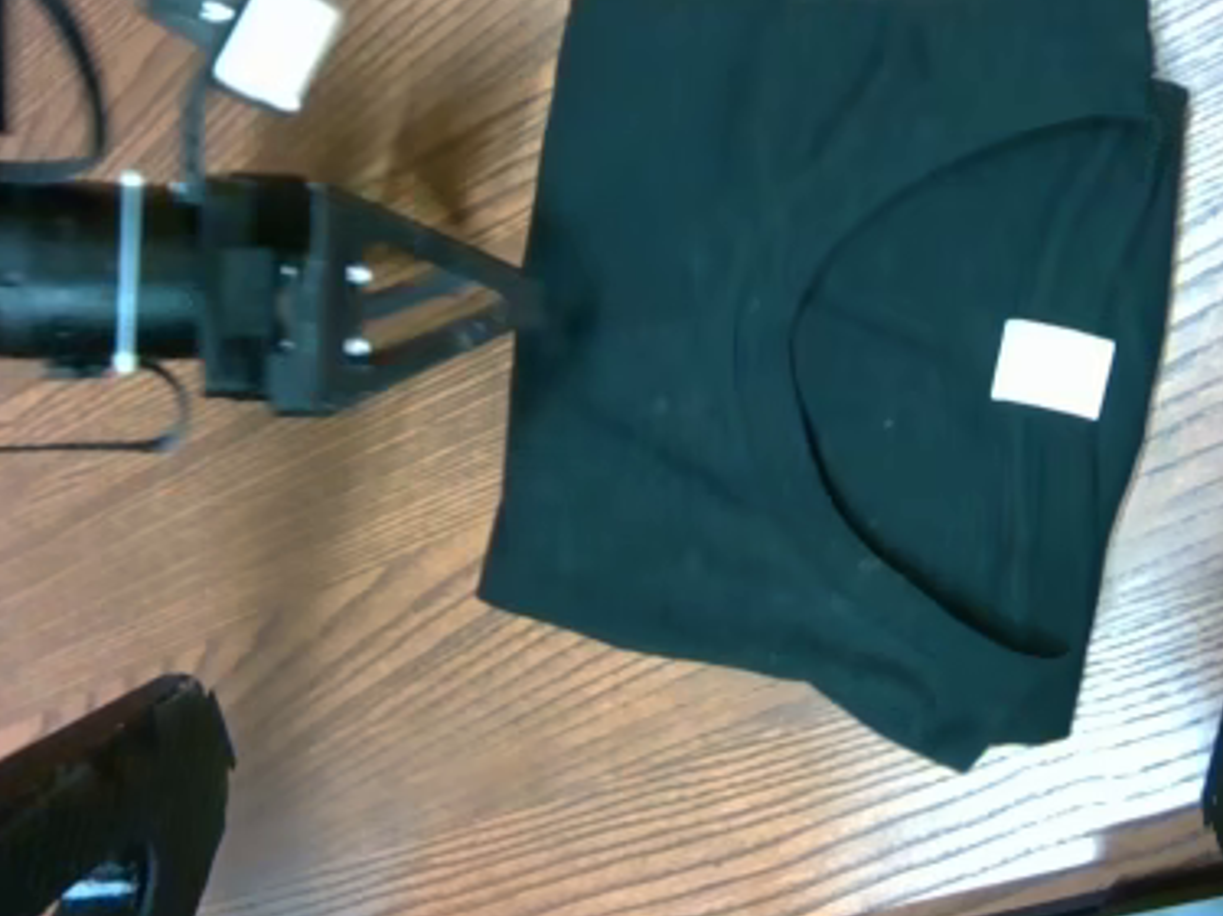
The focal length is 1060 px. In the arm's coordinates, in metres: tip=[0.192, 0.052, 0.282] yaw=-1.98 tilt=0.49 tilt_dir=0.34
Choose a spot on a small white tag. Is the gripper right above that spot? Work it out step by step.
Small white tag: pixel (1058, 356)
Where the gripper would land: (1003, 396)
Error right in the picture ≈ 0.017 m
Error up in the picture ≈ 0.013 m
Picture right, in the arm's axes = (cos(yaw), sin(yaw)) = (cos(-1.98), sin(-1.98)) = (-0.398, -0.917)
Picture up, in the arm's axes = (-sin(yaw), cos(yaw)) = (0.917, -0.398)
Move = error right · picture right + error up · picture up = 0.017 · (-0.398, -0.917) + 0.013 · (0.917, -0.398) = (0.005, -0.021) m
New position = tip + move = (0.192, 0.052) + (0.005, -0.021) = (0.197, 0.031) m
Distance to move = √(0.005² + (-0.021)²) = 0.022 m
Lined up (within 0.02 m)? 0.022 ≥ 0.02, so no
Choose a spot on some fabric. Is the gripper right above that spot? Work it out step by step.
Fabric: pixel (862, 171)
Where the gripper would land: (1003, 396)
Error right in the picture ≈ -0.046 m
Error up in the picture ≈ 0.074 m
Picture right, in the arm's axes = (cos(yaw), sin(yaw)) = (cos(-1.98), sin(-1.98)) = (-0.398, -0.917)
Picture up, in the arm's axes = (-sin(yaw), cos(yaw)) = (0.917, -0.398)
Move = error right · picture right + error up · picture up = -0.046 · (-0.398, -0.917) + 0.074 · (0.917, -0.398) = (0.086, 0.013) m
New position = tip + move = (0.192, 0.052) + (0.086, 0.013) = (0.278, 0.065) m
Distance to move = √(0.086² + 0.013²) = 0.087 m
Lined up (within 0.02 m)? 0.087 ≥ 0.02, so no
